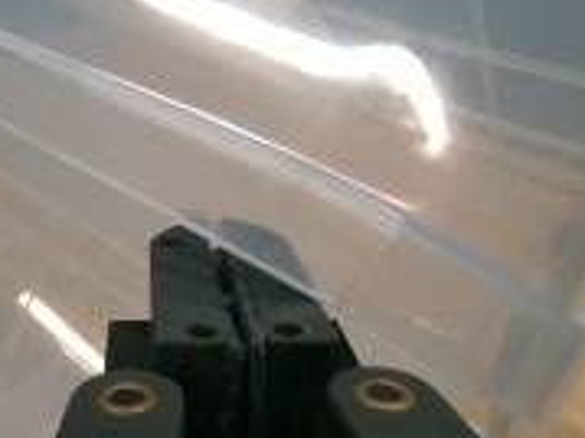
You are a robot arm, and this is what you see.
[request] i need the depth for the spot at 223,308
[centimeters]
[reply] Approximately 8.7 centimeters
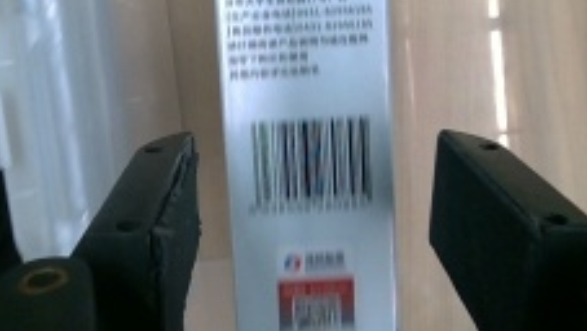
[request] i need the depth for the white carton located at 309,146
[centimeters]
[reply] Approximately 12.0 centimeters
